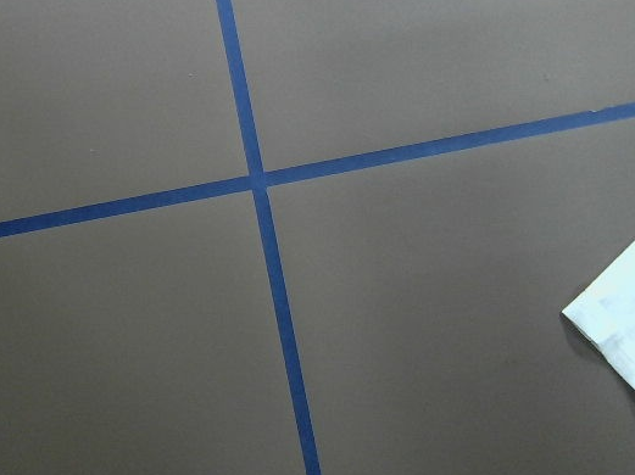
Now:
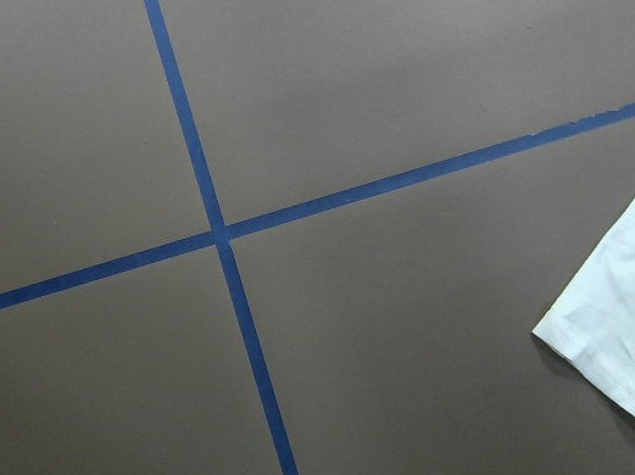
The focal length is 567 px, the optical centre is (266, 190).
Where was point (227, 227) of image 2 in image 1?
[265, 173]
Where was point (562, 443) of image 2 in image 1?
[575, 423]
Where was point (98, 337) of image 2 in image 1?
[126, 270]
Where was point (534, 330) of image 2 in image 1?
[564, 310]
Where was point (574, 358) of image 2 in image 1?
[600, 342]
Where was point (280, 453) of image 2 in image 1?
[295, 401]
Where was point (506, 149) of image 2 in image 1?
[563, 123]
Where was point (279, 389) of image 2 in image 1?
[301, 339]
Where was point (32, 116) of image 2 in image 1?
[75, 37]
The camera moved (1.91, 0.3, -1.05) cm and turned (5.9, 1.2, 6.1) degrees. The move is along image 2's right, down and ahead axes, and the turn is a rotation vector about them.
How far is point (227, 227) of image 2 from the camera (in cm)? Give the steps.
Same point in image 1: (265, 173)
Lens distortion: small
With the camera's turn undone = (265, 173) rotated by (-5.9, -1.2, -6.1) degrees = (254, 232)
Parallax in x = 254 − 227 = 27 px
Pixels from centre = 254 − 266 = -12 px
Depth = (focal length × move right − pixels from centre × move ahead) / parallax = (567 × 1.91 − (-12) × (-1.05)) / 27 = (1082.97 − 12.6) / 27 = 1070.37 / 27 = 39.6 cm
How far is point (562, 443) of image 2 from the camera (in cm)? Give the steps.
Same point in image 1: (575, 423)
Lens distortion: small
With the camera's turn undone = (575, 423) rotated by (-5.9, -1.2, -6.1) degrees = (600, 456)
Parallax in x = 600 − 562 = 38 px
Pixels from centre = 600 − 266 = 334 px
Depth = (focal length × move right − pixels from centre × move ahead) / parallax = (567 × 1.91 − 334 × (-1.05)) / 38 = (1082.97 − (-350.7)) / 38 = 1433.67 / 38 = 37.7 cm
